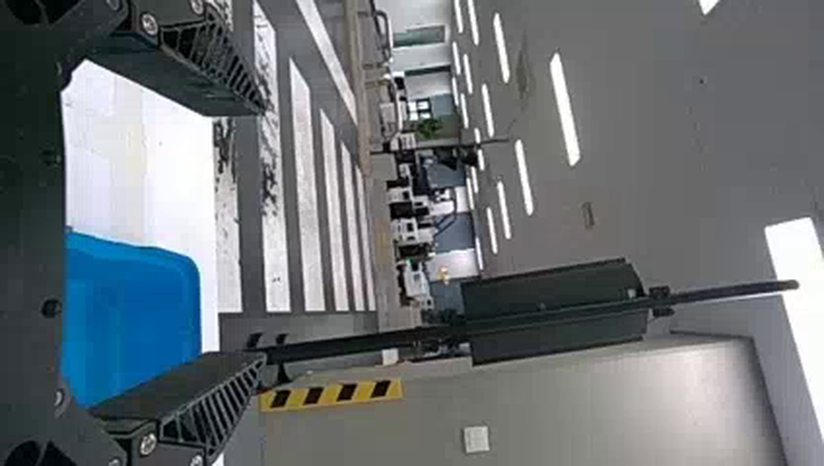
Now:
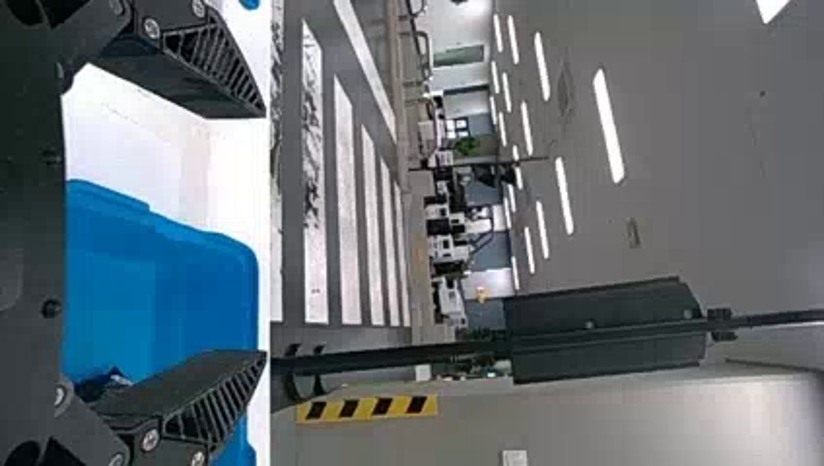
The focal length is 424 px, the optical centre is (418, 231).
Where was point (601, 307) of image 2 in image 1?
[553, 289]
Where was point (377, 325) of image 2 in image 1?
[342, 310]
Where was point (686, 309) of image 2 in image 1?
[630, 289]
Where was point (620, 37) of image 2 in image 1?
[575, 22]
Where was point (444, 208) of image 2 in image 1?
[406, 191]
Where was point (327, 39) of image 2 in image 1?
[281, 20]
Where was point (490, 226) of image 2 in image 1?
[453, 207]
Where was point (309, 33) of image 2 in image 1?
[261, 13]
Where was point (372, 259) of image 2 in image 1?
[334, 245]
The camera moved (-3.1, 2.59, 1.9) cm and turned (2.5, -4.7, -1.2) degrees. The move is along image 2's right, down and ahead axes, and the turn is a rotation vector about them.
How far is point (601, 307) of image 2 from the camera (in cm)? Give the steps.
Same point in image 1: (553, 289)
Lens distortion: small
Without the rotation = (553, 289) rotated by (-2.5, 4.7, 1.2) degrees = (592, 313)
Shift in x = 592 − 601 = -9 px, too small to triangulate
Estimated depth ≈ 162.0 cm
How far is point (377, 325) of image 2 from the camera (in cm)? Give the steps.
Same point in image 1: (342, 310)
Lens distortion: small
Without the rotation = (342, 310) rotated by (-2.5, 4.7, 1.2) degrees = (375, 327)
Shift in x = 375 − 377 = -2 px, too small to triangulate
Estimated depth ≈ 444.2 cm
